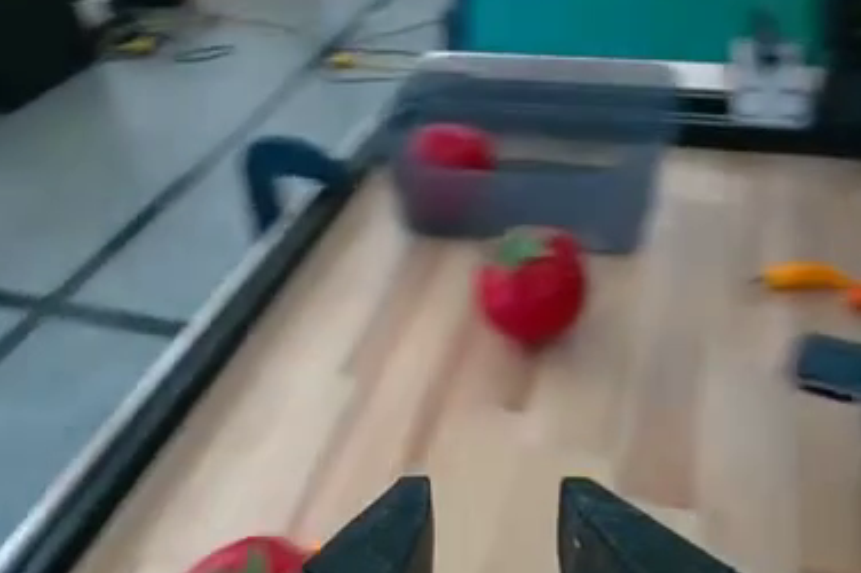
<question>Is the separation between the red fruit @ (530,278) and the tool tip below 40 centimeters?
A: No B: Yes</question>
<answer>B</answer>
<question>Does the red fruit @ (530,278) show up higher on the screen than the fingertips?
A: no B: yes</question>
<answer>B</answer>
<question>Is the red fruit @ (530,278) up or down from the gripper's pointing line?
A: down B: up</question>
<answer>A</answer>
